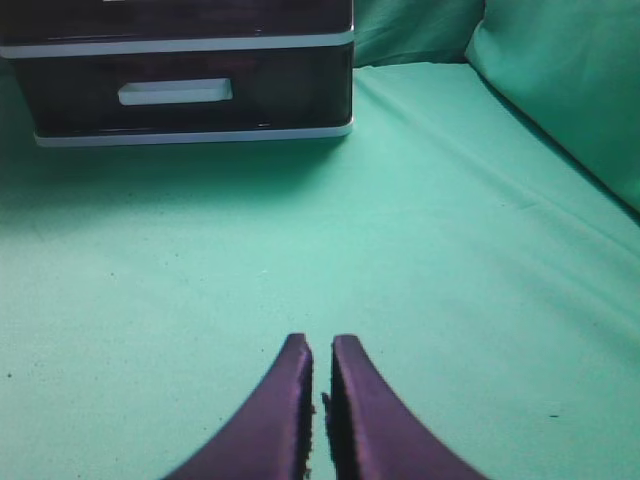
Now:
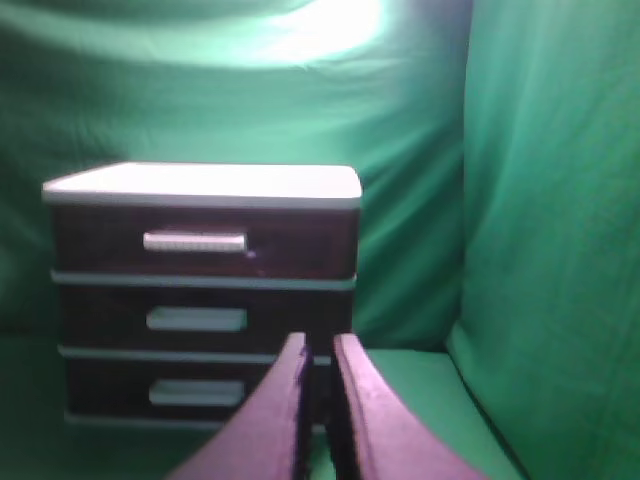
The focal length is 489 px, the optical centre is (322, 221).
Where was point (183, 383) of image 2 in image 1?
[157, 84]
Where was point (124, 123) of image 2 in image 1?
out of view
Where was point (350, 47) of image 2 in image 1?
out of view
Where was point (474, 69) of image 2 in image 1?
out of view
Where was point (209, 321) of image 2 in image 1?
out of view
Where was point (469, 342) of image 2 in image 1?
[494, 38]
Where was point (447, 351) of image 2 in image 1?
[467, 60]
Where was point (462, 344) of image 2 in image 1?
[485, 42]
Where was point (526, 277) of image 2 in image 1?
out of view
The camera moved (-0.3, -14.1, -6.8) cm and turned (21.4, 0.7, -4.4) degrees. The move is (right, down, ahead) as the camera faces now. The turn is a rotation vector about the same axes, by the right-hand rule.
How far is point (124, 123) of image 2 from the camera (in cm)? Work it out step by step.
Same point in image 1: out of view, so can't triangulate
Estimated depth ≈ 67.9 cm
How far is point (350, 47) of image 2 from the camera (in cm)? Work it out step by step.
Same point in image 1: out of view, so can't triangulate
Estimated depth ≈ 64.0 cm
